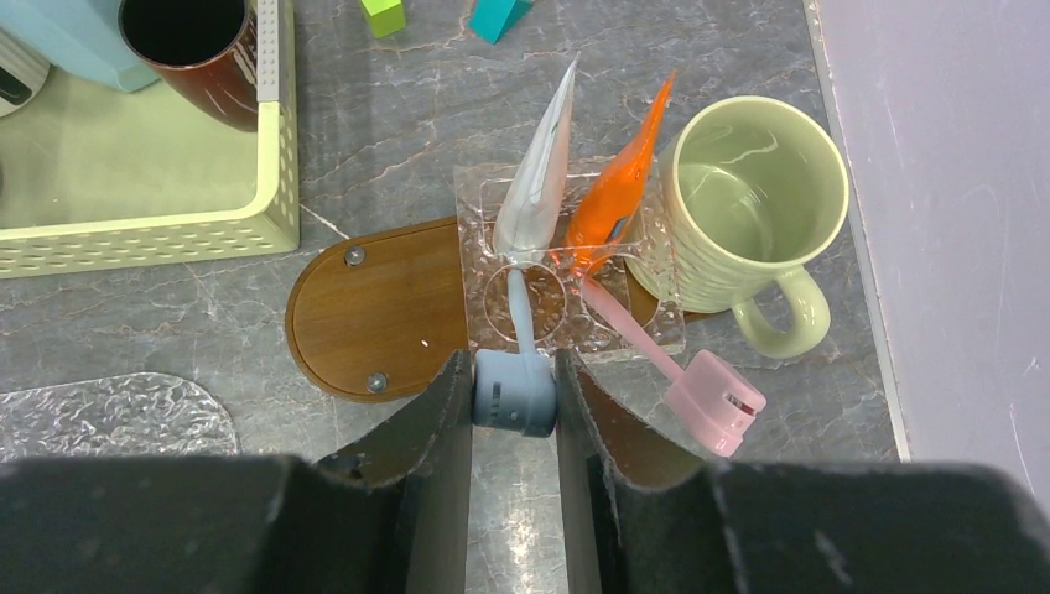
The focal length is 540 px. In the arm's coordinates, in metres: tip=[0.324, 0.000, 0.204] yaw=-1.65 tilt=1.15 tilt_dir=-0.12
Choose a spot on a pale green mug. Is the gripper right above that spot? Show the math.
Pale green mug: at (753, 167)
Where the gripper would land: (516, 358)
Gap right in the picture ≈ 0.153 m
Gap up in the picture ≈ 0.136 m
Picture right, in the arm's axes = (cos(yaw), sin(yaw)) = (cos(-1.65), sin(-1.65)) = (-0.079, -0.997)
Picture up, in the arm's axes = (-sin(yaw), cos(yaw)) = (0.997, -0.079)
Move = gap right × picture right + gap up × picture up = 0.153 × (-0.079, -0.997) + 0.136 × (0.997, -0.079) = (0.124, -0.163) m
New position = tip + move = (0.324, 0.000) + (0.124, -0.163) = (0.448, -0.163) m
Length of the move = √(0.124² + (-0.163)²) = 0.205 m
Lined up (within 0.02 m)? 0.205 ≥ 0.02, so no
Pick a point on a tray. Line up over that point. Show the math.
Tray: at (140, 186)
Where the gripper would land: (516, 358)
Gap right in the picture ≈ -0.233 m
Gap up in the picture ≈ 0.139 m
Picture right, in the arm's axes = (cos(yaw), sin(yaw)) = (cos(-1.65), sin(-1.65)) = (-0.079, -0.997)
Picture up, in the arm's axes = (-sin(yaw), cos(yaw)) = (0.997, -0.079)
Move = gap right × picture right + gap up × picture up = -0.233 × (-0.079, -0.997) + 0.139 × (0.997, -0.079) = (0.157, 0.221) m
New position = tip + move = (0.324, 0.000) + (0.157, 0.221) = (0.481, 0.221) m
Length of the move = √(0.157² + 0.221²) = 0.271 m
Lined up already (within 0.02 m)? 0.271 ≥ 0.02, so no
